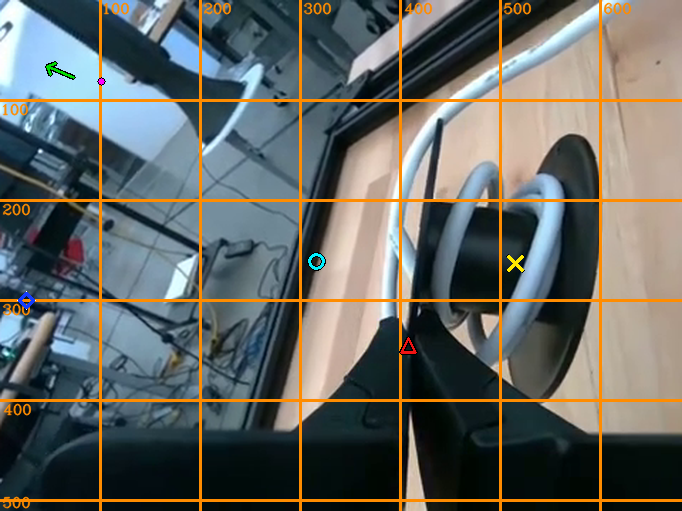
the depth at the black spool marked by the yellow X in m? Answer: Approx. 0.11 m
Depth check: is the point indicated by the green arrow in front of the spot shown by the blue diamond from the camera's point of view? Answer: No
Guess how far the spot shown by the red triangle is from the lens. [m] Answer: Approx. 0.09 m
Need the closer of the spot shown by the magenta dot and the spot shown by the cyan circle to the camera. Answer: The spot shown by the cyan circle
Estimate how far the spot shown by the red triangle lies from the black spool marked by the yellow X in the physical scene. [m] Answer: Approx. 0.04 m
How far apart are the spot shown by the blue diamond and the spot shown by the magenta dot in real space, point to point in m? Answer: Approx. 3.41 m
